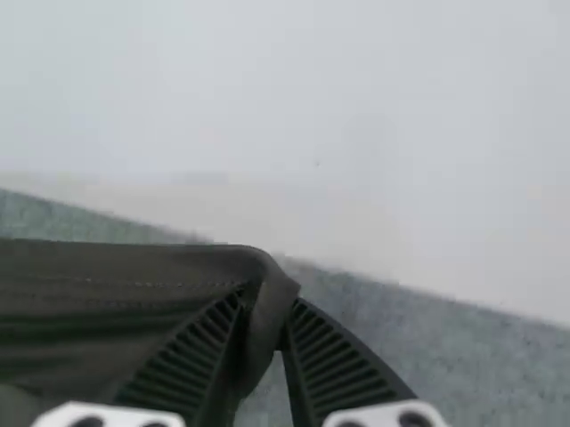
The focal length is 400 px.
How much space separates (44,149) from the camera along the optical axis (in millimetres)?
303

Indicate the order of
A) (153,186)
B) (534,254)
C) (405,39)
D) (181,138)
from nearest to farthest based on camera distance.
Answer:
(405,39), (181,138), (153,186), (534,254)

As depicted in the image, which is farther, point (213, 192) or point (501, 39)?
point (213, 192)

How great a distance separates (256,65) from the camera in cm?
24.2

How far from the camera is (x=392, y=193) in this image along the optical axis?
0.321m

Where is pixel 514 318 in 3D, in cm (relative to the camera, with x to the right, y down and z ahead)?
(21.7, 10.2, 39.6)

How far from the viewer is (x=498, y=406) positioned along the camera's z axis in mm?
334

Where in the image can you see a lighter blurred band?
[374,227]

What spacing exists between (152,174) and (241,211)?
0.256ft

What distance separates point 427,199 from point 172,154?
20.3 cm

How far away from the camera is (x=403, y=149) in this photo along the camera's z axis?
0.939ft

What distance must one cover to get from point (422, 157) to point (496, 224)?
10.7 centimetres

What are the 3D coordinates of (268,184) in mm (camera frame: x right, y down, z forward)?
(-20, -23, 321)

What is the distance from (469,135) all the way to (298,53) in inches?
5.08

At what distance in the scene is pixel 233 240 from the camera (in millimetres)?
358

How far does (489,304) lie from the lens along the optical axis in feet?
1.301

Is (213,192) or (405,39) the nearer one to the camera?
(405,39)

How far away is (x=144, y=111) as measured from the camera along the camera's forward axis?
0.271 meters
